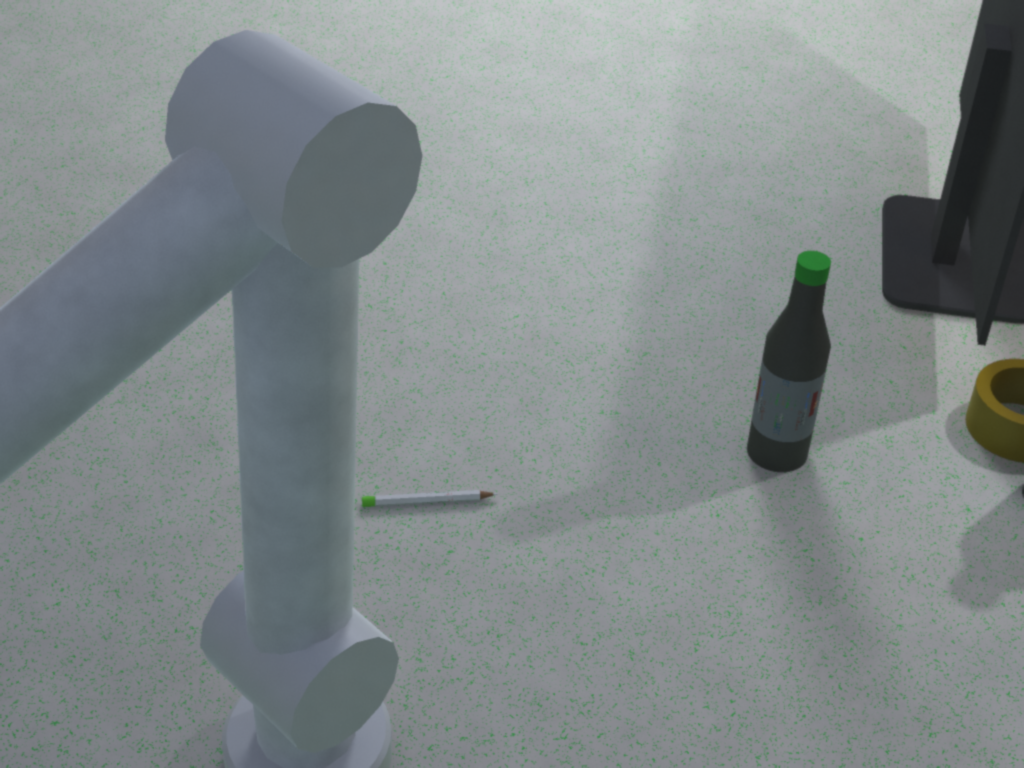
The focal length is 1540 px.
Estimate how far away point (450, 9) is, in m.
2.198
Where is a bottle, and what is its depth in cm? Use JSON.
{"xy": [792, 372], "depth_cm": 140.5}
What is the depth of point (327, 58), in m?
2.079
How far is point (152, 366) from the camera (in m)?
1.578
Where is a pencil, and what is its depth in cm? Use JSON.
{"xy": [425, 498], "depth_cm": 143.3}
